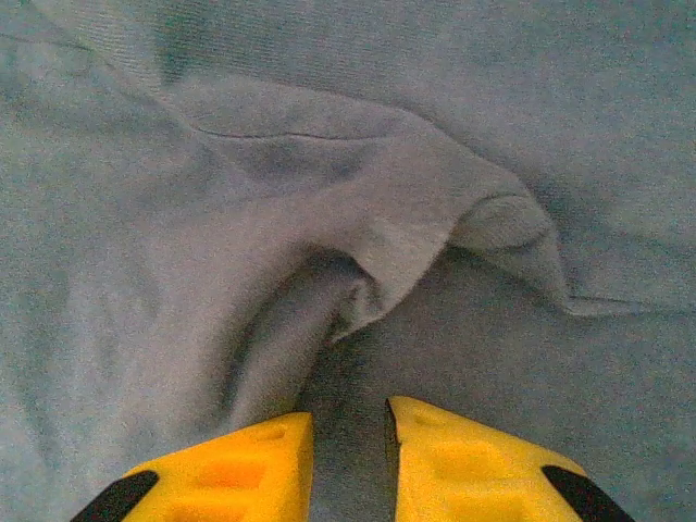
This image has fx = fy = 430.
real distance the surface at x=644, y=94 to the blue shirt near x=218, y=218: 10 cm.
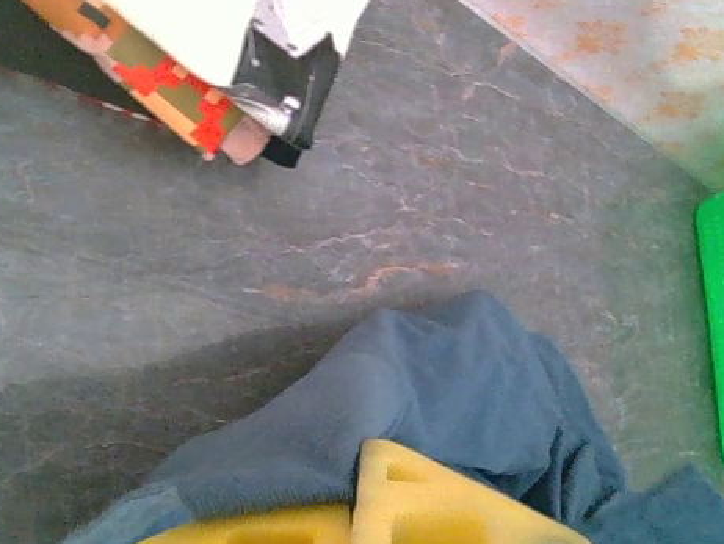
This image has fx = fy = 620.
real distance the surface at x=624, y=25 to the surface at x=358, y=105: 30 cm.
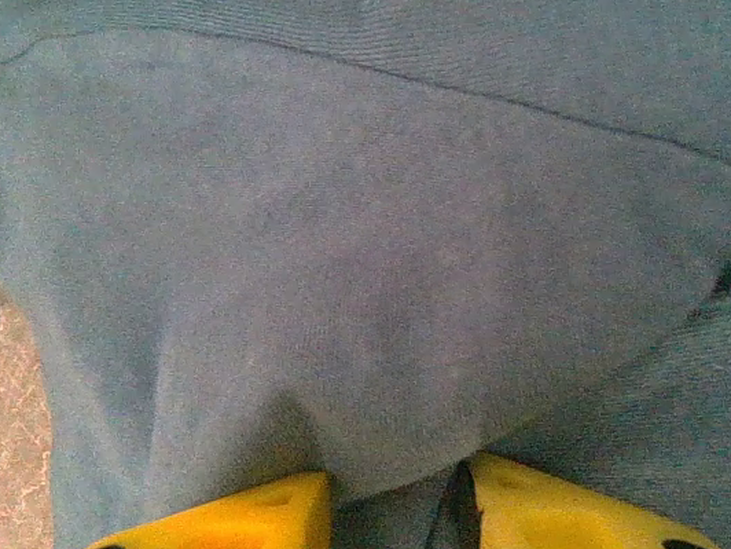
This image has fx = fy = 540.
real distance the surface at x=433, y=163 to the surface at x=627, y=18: 3 cm.
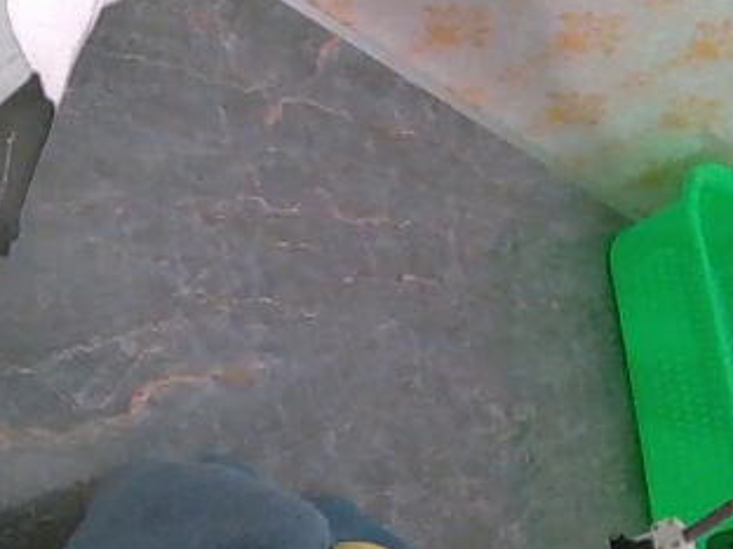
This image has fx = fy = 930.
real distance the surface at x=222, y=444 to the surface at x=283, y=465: 4 cm.
